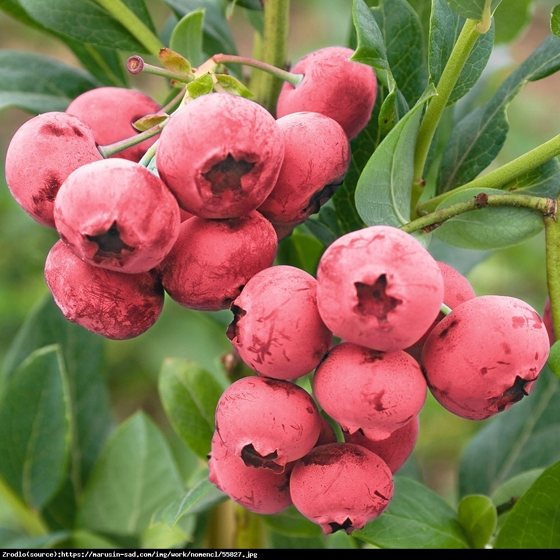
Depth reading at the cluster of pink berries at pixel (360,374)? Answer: 117 millimetres
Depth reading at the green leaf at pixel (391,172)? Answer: 136 millimetres
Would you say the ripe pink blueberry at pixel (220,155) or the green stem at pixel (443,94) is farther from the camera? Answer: The green stem
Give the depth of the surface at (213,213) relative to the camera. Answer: 122 millimetres
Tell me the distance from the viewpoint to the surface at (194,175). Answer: 119 millimetres
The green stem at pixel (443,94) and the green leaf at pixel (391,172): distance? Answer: 14 millimetres
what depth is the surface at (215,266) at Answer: 123 millimetres
